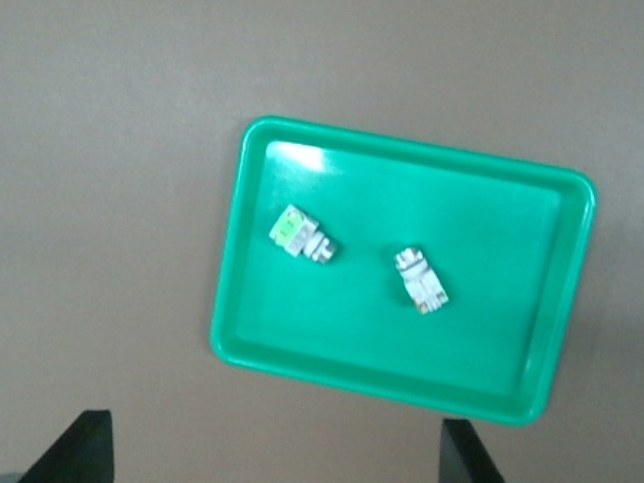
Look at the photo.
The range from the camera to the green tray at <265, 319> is fifty-eight centimetres.
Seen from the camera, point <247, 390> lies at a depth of fifty-nine centimetres.
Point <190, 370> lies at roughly fifty-nine centimetres from the camera.
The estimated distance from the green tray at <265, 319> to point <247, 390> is eight centimetres.
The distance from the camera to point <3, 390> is sixty-two centimetres.
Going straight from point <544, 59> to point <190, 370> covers forty-seven centimetres.
